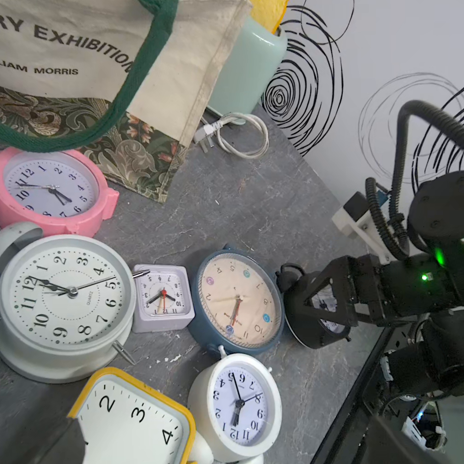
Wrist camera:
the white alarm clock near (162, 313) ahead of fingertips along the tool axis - 0.193 meters.
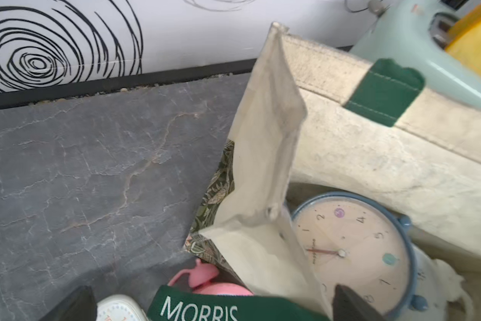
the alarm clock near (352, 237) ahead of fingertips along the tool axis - 0.137 meters.
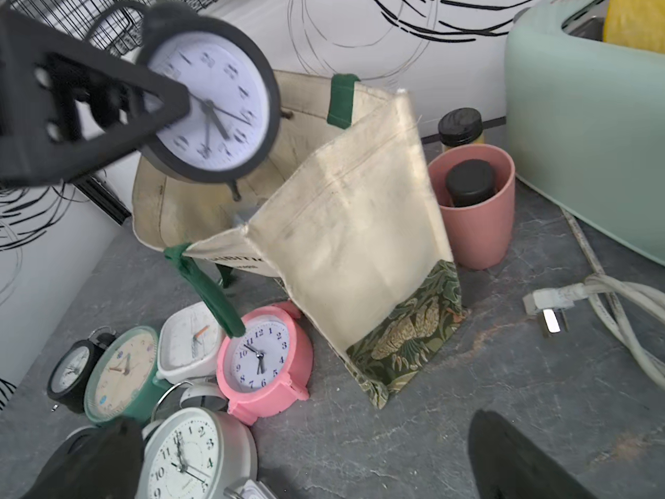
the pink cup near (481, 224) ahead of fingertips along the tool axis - 0.216 meters.
